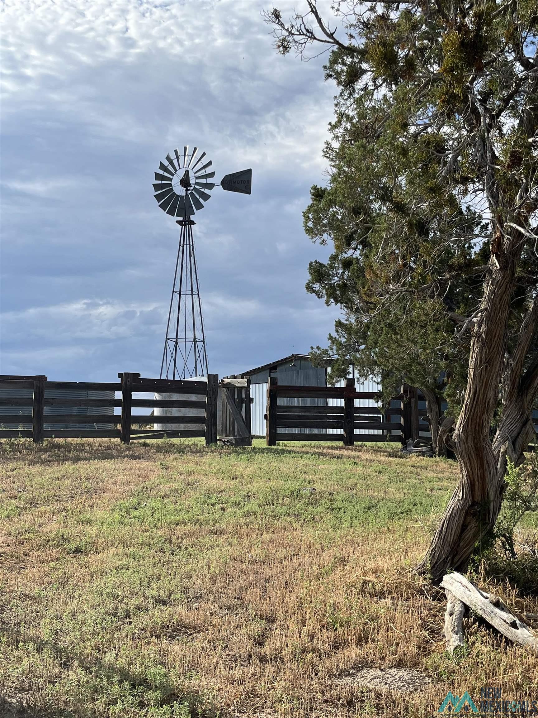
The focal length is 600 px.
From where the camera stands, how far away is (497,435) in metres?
8.15

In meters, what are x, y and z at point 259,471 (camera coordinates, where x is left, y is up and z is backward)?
(0.20, -2.40, -12.81)

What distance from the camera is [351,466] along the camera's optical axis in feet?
47.8

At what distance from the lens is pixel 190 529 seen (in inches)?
330

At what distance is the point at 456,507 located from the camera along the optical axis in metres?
6.17

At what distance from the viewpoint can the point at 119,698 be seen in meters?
4.13

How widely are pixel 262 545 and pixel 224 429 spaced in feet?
36.6

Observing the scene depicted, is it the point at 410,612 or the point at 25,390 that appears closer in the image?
the point at 410,612

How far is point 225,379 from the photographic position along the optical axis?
19.0 metres

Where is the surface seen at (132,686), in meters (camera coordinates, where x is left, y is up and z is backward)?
(0.99, -2.38, -4.35)

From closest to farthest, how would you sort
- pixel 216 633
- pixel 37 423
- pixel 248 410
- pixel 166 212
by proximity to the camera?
pixel 216 633
pixel 37 423
pixel 248 410
pixel 166 212

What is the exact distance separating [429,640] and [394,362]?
33.7 feet

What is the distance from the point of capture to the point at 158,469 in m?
12.8

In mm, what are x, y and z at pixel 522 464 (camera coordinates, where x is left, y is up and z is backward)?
(-3264, -1354, -7707)

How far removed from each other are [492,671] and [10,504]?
26.0 ft

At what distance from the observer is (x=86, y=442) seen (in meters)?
16.6

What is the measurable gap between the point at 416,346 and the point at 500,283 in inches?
250

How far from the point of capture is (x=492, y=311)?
6.03m

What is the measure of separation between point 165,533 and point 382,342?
8127 millimetres

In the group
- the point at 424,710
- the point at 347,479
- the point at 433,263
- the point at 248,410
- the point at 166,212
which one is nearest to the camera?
the point at 424,710

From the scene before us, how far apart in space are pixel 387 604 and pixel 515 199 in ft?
13.7

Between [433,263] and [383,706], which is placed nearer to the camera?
[383,706]
